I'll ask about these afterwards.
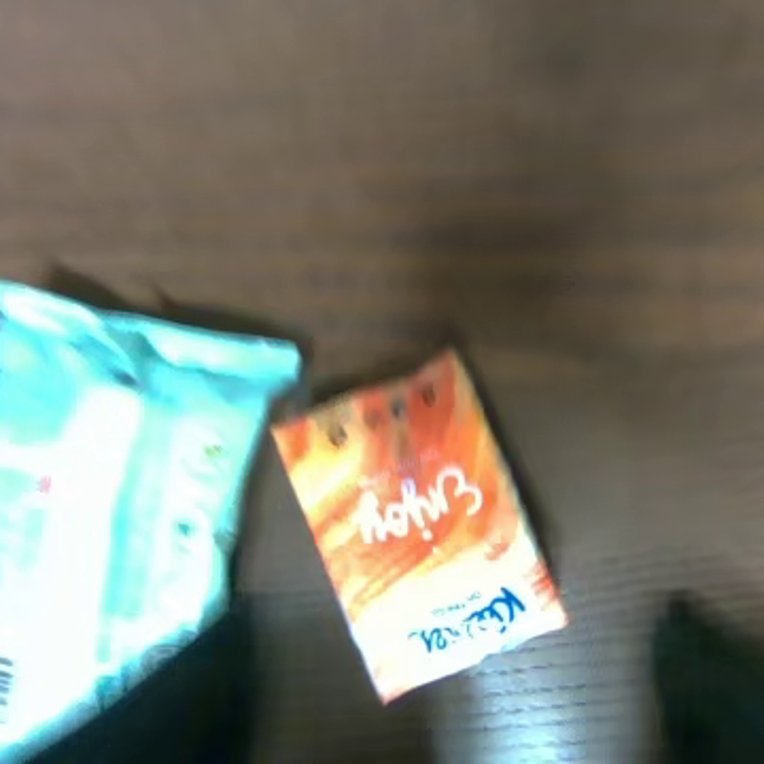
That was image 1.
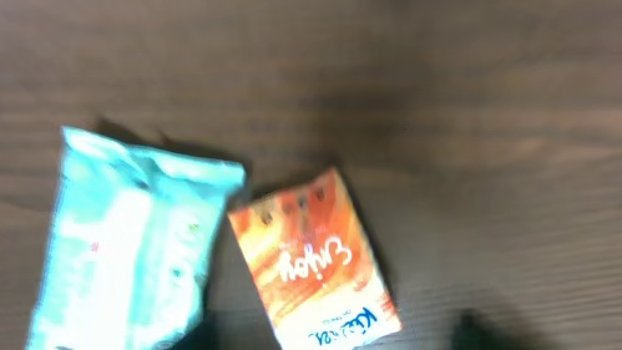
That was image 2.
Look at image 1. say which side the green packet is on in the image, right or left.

Left

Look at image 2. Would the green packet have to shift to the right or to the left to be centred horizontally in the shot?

Right

